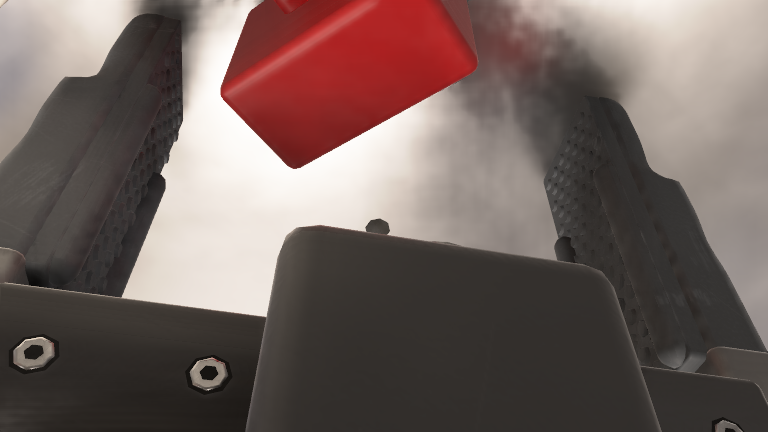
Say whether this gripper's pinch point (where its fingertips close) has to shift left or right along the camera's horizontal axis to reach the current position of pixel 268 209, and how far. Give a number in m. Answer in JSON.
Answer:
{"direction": "left", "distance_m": 0.032}

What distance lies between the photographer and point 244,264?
195 mm

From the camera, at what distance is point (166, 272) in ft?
0.650

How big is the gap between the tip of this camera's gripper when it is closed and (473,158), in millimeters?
29

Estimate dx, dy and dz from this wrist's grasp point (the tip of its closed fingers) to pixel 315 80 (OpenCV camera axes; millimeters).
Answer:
(-10, 4, -52)

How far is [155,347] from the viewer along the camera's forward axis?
69 millimetres

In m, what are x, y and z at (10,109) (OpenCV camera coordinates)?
(-0.093, -0.026, 0.158)

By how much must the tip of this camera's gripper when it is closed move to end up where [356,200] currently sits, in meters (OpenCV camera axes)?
(-0.007, 0.022, 0.021)

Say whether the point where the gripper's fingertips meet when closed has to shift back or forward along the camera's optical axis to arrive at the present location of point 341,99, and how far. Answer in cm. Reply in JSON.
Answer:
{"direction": "back", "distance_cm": 4.9}

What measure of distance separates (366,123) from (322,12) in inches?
0.78

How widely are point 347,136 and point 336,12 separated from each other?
22 millimetres

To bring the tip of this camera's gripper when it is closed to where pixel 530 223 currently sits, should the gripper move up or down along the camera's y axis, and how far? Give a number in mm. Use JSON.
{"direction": "down", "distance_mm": 29}

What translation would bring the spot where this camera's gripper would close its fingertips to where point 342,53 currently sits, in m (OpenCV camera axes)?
(-0.006, 0.001, -0.055)

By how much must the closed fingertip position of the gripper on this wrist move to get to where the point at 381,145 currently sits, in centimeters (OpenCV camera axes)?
(0.0, 0.8, 0.8)

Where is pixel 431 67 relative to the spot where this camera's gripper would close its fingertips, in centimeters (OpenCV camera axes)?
(0.9, 0.3, -5.4)

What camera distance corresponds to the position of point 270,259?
0.194 metres

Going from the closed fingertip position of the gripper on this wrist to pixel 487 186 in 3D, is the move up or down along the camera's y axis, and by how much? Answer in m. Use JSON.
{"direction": "down", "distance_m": 0.019}

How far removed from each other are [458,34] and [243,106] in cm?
3.8

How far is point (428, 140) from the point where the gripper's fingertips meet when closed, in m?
0.016

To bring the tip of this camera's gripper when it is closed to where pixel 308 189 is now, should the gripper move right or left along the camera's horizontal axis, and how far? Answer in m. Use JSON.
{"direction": "left", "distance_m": 0.020}
